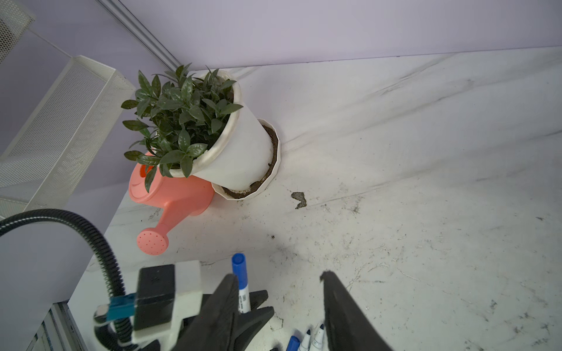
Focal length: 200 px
The spot at pixel (308, 209): more than 0.65 m from the lens or not?
(A) Yes
(B) No
(B)
How far does the spot at pixel (313, 271) lie from the point of view of this shot?
(A) 0.159 m
(B) 0.494 m
(C) 0.280 m
(D) 0.091 m
(C)
In the actual world, the spot at pixel (81, 102) is how far from the spot at pixel (313, 271)?
(A) 1.094 m
(B) 0.610 m
(B)
0.65 m: is the spot at pixel (141, 198) farther than that from the camera?
(A) Yes
(B) No
(B)
depth of the spot at pixel (81, 102)
(A) 0.096 m
(B) 1.006 m
(C) 0.211 m
(D) 0.460 m
(D)
Give me the range from the camera to the spot at pixel (152, 96).
(A) 0.230 m
(B) 0.147 m
(C) 0.093 m
(A)
Where along the depth axis is the spot at pixel (94, 137), counting from the camera?
(A) 0.231 m
(B) 0.419 m
(B)
The spot at pixel (94, 137) and the spot at pixel (152, 96): distance?
(A) 0.085 m
(B) 0.162 m
(C) 0.585 m
(D) 0.308 m
(D)
